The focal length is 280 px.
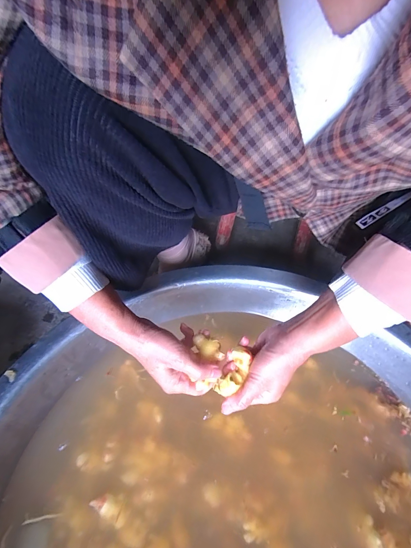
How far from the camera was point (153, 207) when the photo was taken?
0.250 meters

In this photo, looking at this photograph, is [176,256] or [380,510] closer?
[380,510]

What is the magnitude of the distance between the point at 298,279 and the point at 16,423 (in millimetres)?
430

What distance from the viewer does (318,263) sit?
0.678m

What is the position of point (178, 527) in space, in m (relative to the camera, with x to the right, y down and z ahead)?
(-0.034, 0.315, 0.327)

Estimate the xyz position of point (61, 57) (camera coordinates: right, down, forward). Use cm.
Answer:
(-7.4, -11.0, 14.6)

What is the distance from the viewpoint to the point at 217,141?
176 millimetres

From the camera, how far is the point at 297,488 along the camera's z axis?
36.1 cm

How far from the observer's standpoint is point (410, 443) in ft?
1.229

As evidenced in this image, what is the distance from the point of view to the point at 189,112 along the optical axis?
16.3 centimetres

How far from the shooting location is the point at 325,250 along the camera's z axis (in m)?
0.682

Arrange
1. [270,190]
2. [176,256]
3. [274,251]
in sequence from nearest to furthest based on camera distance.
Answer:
[270,190], [176,256], [274,251]

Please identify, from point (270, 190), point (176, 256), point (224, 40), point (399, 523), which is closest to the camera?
point (224, 40)

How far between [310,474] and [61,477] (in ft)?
1.109

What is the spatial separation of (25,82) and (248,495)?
486mm

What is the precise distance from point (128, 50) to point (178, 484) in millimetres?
444

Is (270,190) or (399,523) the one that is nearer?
(270,190)

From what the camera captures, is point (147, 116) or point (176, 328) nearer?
point (147, 116)

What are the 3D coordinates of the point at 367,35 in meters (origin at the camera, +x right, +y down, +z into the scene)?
(0.088, -0.129, 0.160)

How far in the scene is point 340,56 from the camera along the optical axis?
166 millimetres

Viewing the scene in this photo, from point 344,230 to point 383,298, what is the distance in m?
0.185

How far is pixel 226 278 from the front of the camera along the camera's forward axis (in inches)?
16.94

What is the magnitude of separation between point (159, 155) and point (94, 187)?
5.6cm
